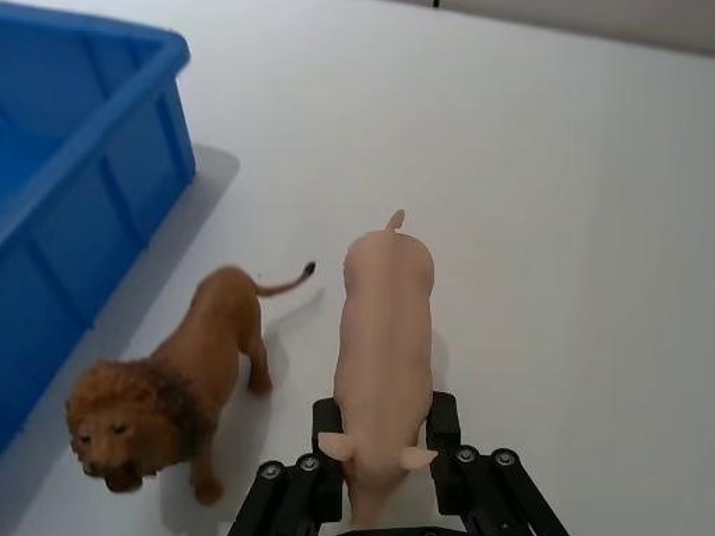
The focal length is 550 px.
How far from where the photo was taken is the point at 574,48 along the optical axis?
394mm

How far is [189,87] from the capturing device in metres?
0.356

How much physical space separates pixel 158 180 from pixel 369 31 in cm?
21.9

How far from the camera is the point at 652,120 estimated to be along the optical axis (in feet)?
1.114

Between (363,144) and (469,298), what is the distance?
12.0 centimetres

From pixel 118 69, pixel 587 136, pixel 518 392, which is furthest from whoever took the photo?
pixel 587 136

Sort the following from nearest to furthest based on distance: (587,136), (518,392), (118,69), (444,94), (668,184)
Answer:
(518,392), (118,69), (668,184), (587,136), (444,94)

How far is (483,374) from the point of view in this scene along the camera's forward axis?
224 millimetres

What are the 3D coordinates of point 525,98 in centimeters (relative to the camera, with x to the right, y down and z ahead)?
(10.8, -10.9, 35.3)

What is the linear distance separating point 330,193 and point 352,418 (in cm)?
16.0

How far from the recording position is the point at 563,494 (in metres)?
0.194

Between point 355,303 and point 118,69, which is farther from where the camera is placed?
point 118,69

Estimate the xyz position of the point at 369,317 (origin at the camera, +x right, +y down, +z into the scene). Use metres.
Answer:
(0.004, 0.015, 0.168)

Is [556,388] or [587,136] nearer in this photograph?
[556,388]

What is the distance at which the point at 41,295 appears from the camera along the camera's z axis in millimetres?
200

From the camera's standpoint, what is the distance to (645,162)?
1.028ft

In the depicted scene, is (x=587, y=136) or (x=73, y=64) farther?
(x=587, y=136)

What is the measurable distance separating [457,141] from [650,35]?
0.199 metres

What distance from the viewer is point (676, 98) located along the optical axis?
1.166 feet

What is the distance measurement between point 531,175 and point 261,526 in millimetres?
242

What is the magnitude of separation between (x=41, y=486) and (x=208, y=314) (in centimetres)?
9.0

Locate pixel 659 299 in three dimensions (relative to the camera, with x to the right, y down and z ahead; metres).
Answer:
(0.140, 0.015, 0.250)

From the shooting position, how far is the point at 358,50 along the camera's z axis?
38.7 centimetres
